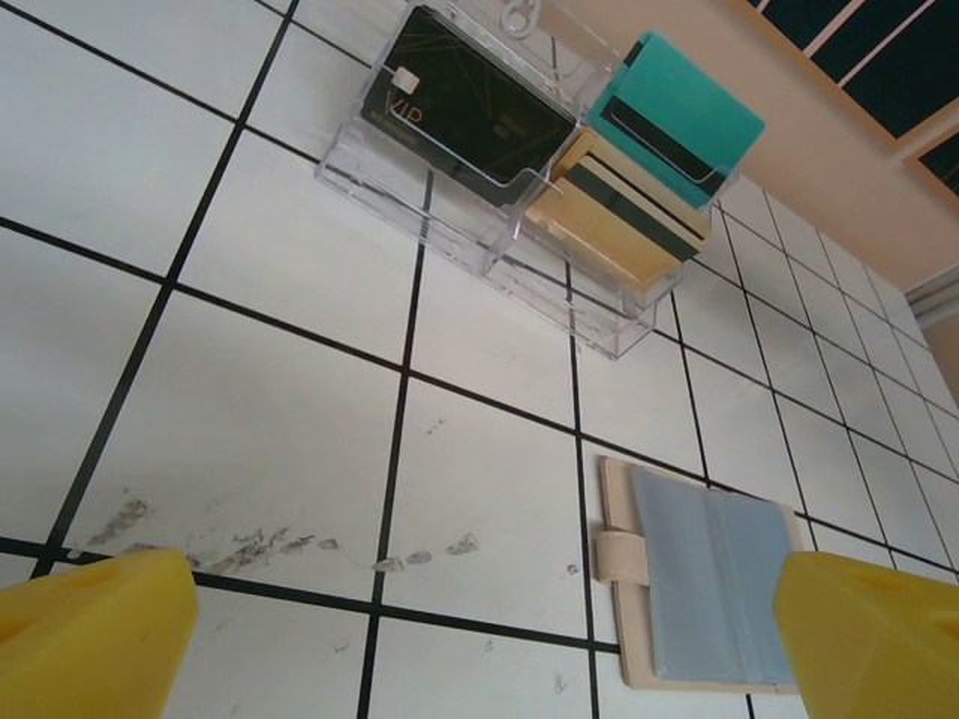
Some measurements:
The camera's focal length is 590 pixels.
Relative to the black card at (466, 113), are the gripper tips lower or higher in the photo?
Lower.
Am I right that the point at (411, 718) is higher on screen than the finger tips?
No.
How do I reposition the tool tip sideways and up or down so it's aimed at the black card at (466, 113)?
Left: 0.8 cm / up: 5.4 cm.
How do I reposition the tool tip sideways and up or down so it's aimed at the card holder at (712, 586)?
Right: 11.6 cm / down: 15.9 cm.
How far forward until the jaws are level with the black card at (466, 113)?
Approximately 24.1 cm.
